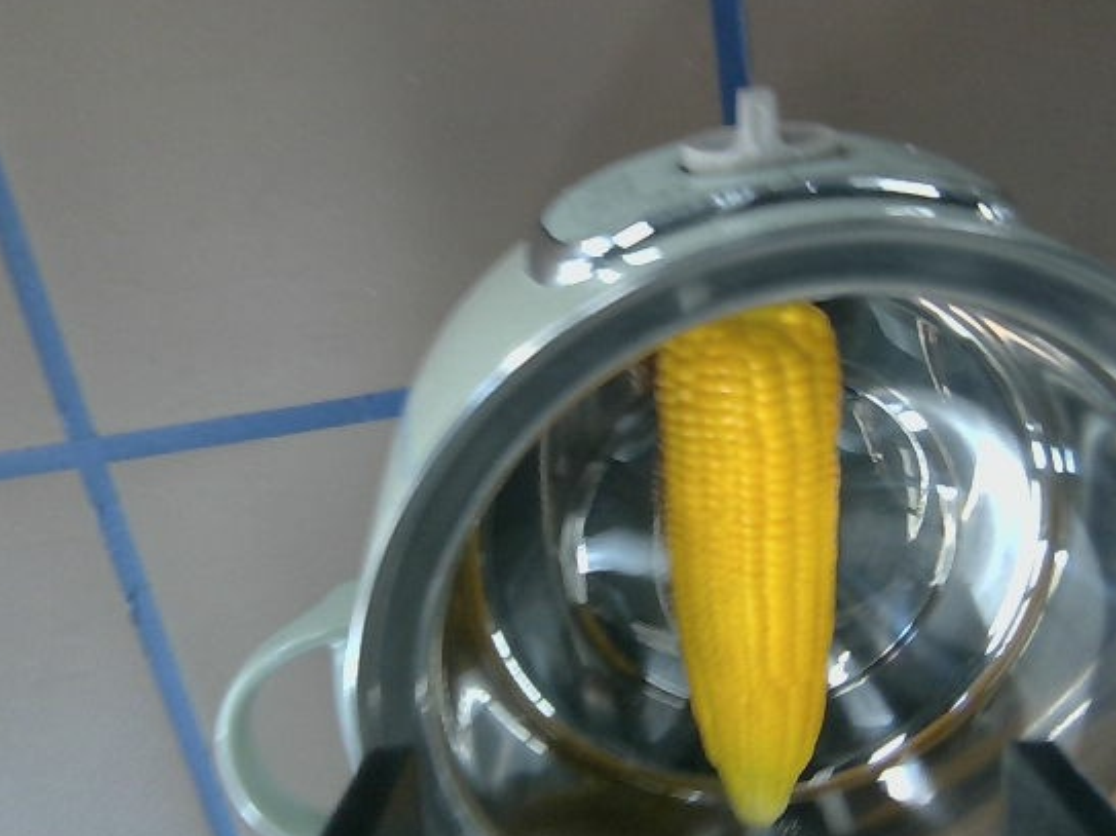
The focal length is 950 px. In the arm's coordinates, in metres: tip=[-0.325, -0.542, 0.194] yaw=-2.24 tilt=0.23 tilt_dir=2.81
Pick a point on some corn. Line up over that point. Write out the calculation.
Corn: at (749, 387)
Where the gripper would land: (632, 464)
Error right in the image ≈ 0.026 m
Error up in the image ≈ 0.037 m
Image right, in the arm's axes = (cos(yaw), sin(yaw)) = (cos(-2.24), sin(-2.24)) = (-0.620, -0.784)
Image up, in the arm's axes = (-sin(yaw), cos(yaw)) = (0.784, -0.620)
Move = error right · image right + error up · image up = 0.026 · (-0.620, -0.784) + 0.037 · (0.784, -0.620) = (0.013, -0.043) m
New position = tip + move = (-0.325, -0.542) + (0.013, -0.043) = (-0.312, -0.585) m
Length of the move = √(0.013² + (-0.043)²) = 0.045 m
Lined up already (within 0.02 m)? 0.045 ≥ 0.02, so no
